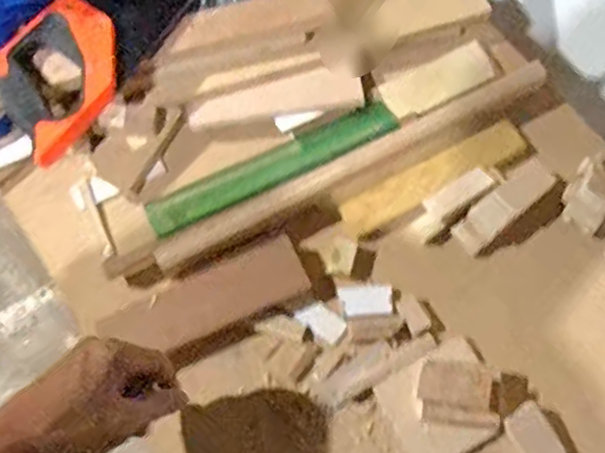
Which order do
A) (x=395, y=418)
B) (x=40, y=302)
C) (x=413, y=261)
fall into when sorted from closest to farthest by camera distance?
(x=395, y=418) < (x=413, y=261) < (x=40, y=302)

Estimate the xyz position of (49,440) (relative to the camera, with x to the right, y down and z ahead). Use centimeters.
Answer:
(-16.3, 13.8, 42.9)

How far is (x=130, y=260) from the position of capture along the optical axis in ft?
1.985

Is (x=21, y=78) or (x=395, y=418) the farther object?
(x=21, y=78)

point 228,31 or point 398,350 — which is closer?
point 398,350

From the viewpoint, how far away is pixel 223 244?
0.606 meters

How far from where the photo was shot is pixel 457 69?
68.7cm

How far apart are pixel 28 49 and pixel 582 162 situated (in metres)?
0.553

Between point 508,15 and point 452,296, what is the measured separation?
0.661m

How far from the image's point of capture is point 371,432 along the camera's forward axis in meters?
0.566

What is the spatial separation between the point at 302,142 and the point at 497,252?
0.220m

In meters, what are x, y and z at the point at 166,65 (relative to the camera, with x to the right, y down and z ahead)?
(-0.133, -0.159, 0.648)

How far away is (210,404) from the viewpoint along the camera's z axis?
0.580m

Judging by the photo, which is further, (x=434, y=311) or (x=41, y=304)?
(x=41, y=304)

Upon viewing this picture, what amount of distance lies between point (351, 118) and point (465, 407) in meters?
0.296

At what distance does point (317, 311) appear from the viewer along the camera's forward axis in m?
0.606

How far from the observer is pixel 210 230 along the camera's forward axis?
60.4 cm

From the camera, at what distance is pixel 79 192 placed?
2.136 ft

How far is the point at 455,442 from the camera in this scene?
558 mm

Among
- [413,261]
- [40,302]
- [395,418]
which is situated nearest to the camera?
[395,418]

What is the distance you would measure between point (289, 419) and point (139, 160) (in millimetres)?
289

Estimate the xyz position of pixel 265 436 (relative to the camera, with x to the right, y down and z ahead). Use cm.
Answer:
(-3.2, 18.4, 57.4)

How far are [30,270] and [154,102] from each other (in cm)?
91.1
